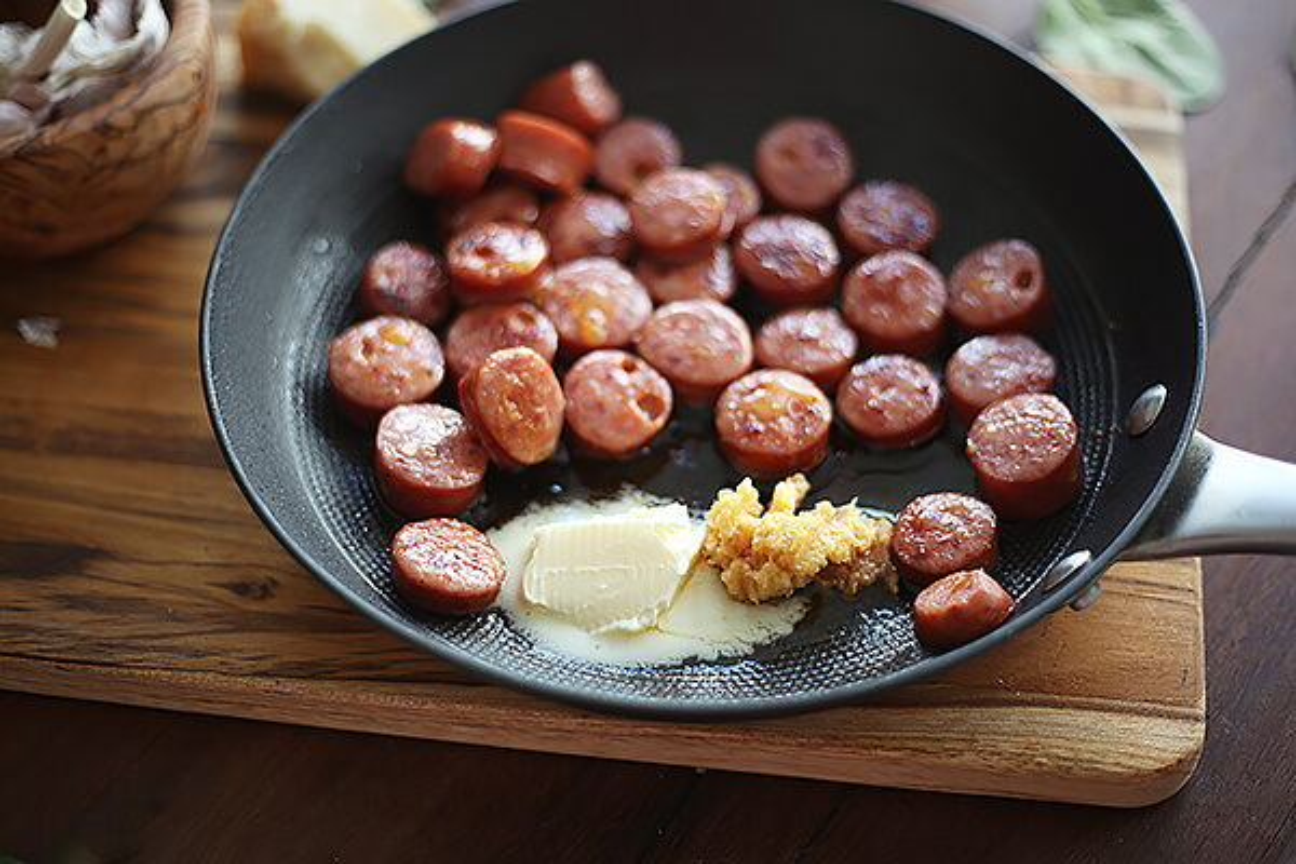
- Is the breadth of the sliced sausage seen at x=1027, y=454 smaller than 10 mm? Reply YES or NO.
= NO.
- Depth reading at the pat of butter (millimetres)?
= 487
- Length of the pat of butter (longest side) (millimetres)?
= 48
